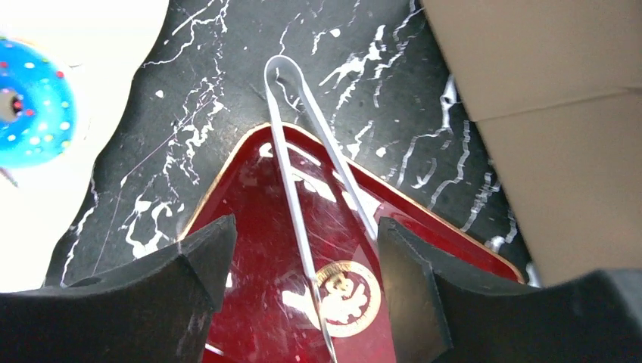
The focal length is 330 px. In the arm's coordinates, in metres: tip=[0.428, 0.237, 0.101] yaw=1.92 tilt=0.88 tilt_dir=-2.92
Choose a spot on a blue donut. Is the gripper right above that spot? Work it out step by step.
Blue donut: at (36, 134)
Where the gripper would land: (291, 209)
Error right in the image ≈ -0.135 m
Error up in the image ≈ 0.045 m
Image right, in the arm's axes = (cos(yaw), sin(yaw)) = (cos(1.92), sin(1.92)) = (-0.342, 0.940)
Image up, in the arm's axes = (-sin(yaw), cos(yaw)) = (-0.940, -0.342)
Move = error right × image right + error up × image up = -0.135 × (-0.342, 0.940) + 0.045 × (-0.940, -0.342) = (0.004, -0.142) m
New position = tip + move = (0.428, 0.237) + (0.004, -0.142) = (0.432, 0.095) m
Length of the move = √(0.004² + (-0.142)²) = 0.142 m
Lined up (within 0.02 m)? 0.142 ≥ 0.02, so no
